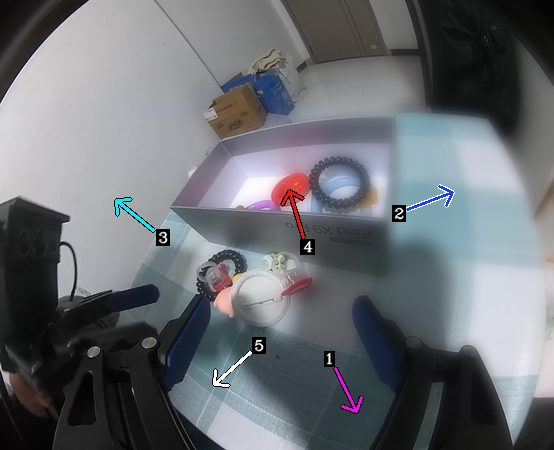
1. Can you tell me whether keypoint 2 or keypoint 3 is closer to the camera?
keypoint 2
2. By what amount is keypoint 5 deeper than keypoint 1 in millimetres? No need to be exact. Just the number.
46
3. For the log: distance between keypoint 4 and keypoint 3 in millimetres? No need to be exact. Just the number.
923
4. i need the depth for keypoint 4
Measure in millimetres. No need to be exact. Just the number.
209
